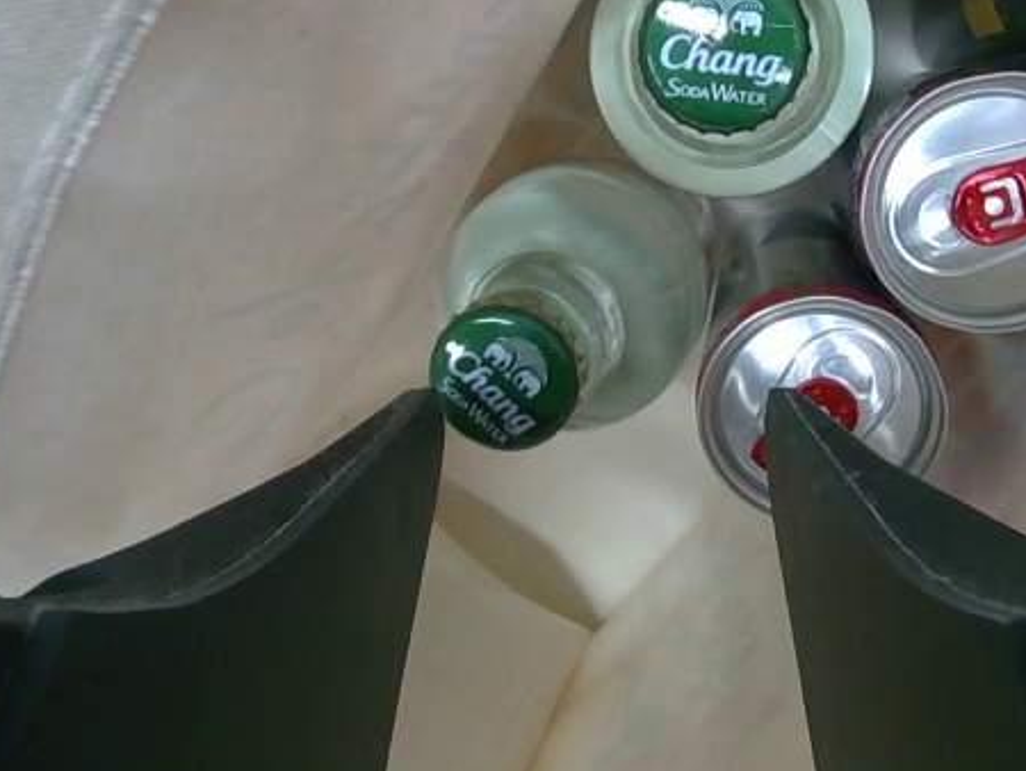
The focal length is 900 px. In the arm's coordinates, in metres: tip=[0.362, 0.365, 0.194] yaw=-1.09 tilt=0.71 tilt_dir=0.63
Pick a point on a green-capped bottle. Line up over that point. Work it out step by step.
Green-capped bottle: pixel (575, 274)
Spot straight below the gripper: (627, 358)
Gap right in the image ≈ -0.010 m
Gap up in the image ≈ 0.017 m
Image right, in the arm's axes = (cos(yaw), sin(yaw)) = (cos(-1.09), sin(-1.09)) = (0.462, -0.887)
Image up, in the arm's axes = (-sin(yaw), cos(yaw)) = (0.887, 0.462)
Move = gap right × image right + gap up × image up = -0.010 × (0.462, -0.887) + 0.017 × (0.887, 0.462) = (0.010, 0.017) m
Goal = tip + move = (0.362, 0.365) + (0.010, 0.017) = (0.372, 0.382) m
Distance to move = √(0.010² + 0.017²) = 0.01972 m
Already lined up (within 0.02 m)? 0.01972 < 0.02, so yes
